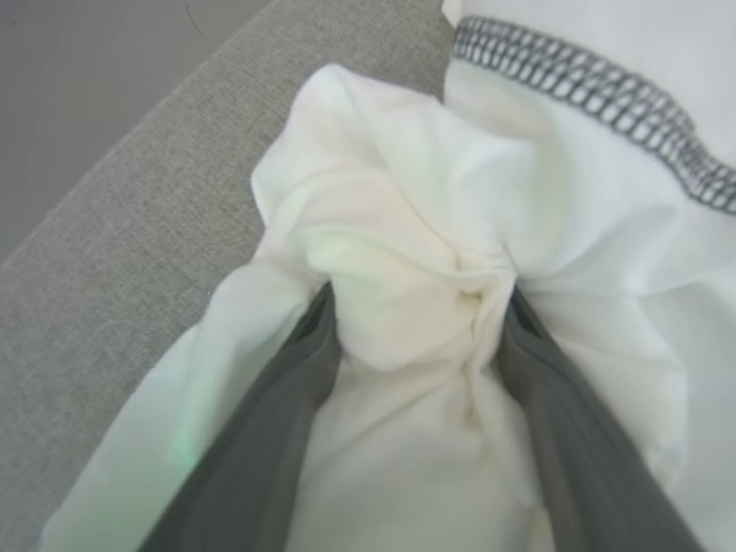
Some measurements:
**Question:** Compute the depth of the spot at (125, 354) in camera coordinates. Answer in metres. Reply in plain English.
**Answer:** Maybe 0.110 m.

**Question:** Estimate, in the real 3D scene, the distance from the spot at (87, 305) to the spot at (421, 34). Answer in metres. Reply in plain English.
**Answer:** Approximately 0.128 m.

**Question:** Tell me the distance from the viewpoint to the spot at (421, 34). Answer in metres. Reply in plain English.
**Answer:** Roughly 0.110 m.

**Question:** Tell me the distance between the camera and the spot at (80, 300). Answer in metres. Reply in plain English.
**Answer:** The camera is 0.115 m from the spot at (80, 300).

